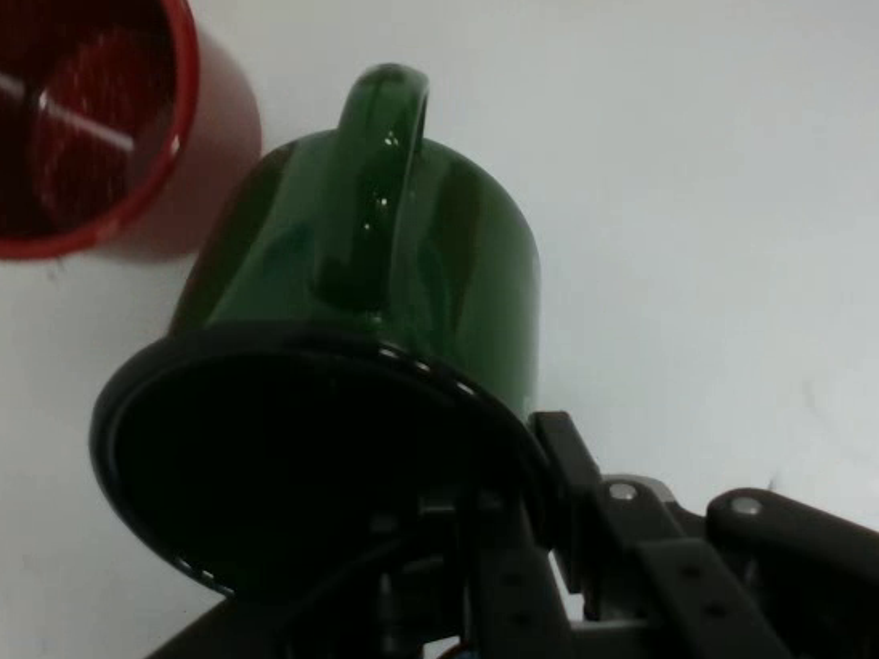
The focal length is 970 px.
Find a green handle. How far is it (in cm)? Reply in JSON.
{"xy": [377, 138], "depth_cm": 15.8}
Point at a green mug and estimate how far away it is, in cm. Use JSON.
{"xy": [292, 467], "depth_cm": 22.6}
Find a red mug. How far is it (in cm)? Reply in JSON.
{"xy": [24, 100], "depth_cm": 33.4}
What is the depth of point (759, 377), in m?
0.312
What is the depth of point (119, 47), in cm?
33.9
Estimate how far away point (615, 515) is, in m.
0.143
